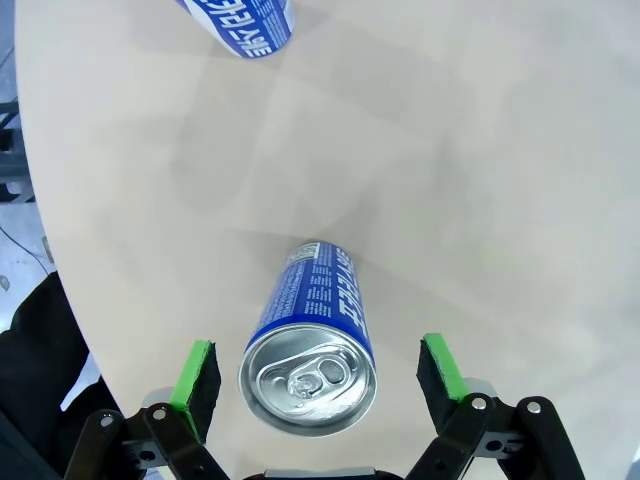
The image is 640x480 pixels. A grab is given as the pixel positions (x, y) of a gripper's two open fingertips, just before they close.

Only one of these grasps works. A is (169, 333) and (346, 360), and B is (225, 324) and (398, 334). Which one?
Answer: B

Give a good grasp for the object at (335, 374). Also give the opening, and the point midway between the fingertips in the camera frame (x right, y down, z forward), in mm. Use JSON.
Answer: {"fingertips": [[229, 336], [392, 354]], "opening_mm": 74, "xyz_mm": [-3, 45, 156]}

